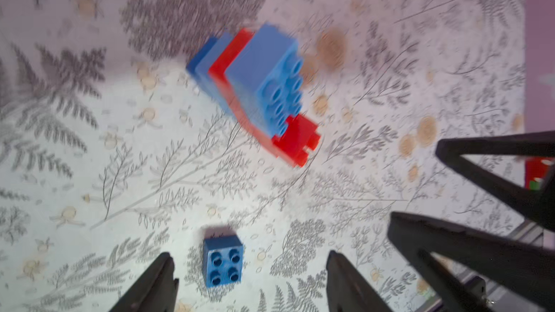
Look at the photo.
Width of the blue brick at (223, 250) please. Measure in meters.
0.034 meters.
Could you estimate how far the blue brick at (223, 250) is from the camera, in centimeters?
20.5 centimeters.
